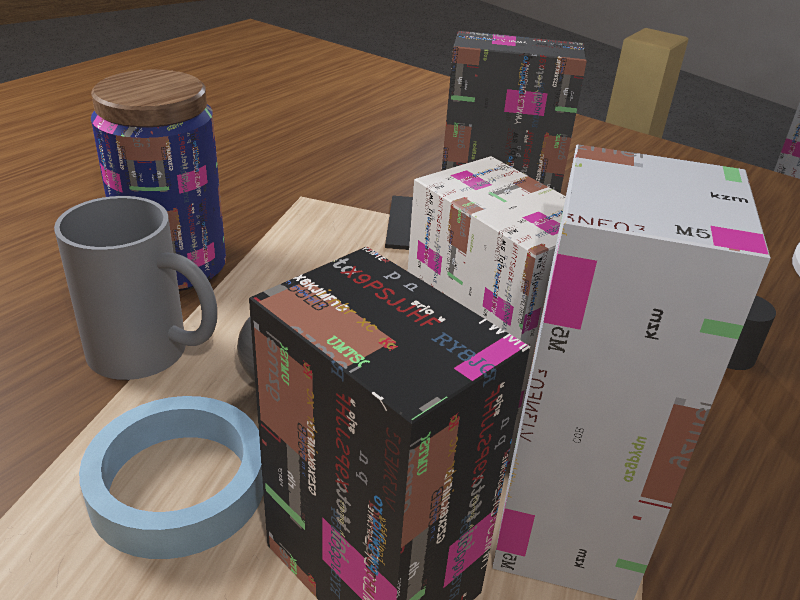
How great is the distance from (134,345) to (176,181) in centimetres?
12.2

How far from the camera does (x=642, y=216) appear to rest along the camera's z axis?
283 mm

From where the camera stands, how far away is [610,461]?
0.336 m

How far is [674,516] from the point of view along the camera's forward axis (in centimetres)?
43.5

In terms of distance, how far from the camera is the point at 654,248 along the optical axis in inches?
10.77

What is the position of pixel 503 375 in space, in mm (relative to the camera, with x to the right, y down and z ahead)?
(39, 29, 287)

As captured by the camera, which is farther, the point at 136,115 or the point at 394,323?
the point at 136,115

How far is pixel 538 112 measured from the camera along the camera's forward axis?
1.727 feet

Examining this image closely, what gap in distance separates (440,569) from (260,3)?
3.937m

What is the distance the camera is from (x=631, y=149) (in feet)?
2.833

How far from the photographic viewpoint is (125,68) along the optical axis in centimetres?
98.9

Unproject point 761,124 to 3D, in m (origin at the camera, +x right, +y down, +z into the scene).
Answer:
(1.363, -0.661, 2.843)

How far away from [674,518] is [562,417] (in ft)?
0.511

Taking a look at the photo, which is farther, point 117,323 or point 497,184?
point 117,323

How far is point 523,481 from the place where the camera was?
1.168 ft

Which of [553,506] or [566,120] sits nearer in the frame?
[553,506]

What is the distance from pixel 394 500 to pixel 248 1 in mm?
3995
